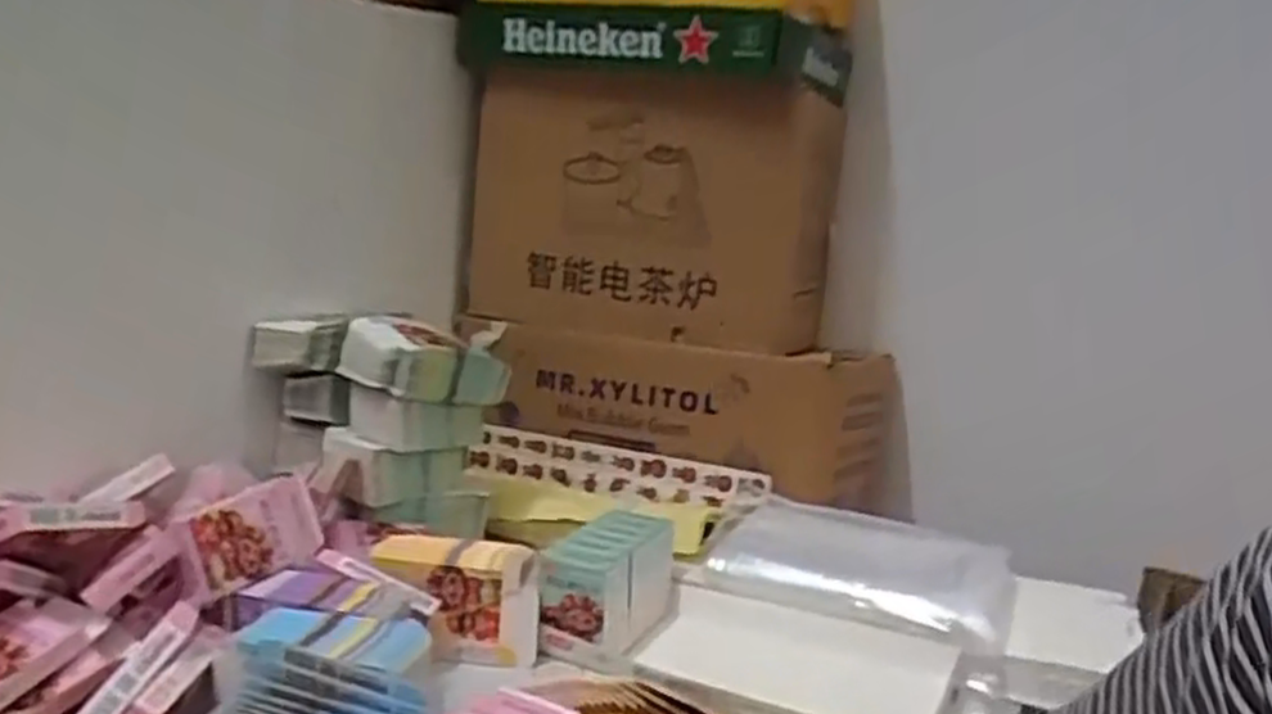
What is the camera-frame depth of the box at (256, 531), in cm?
80.4
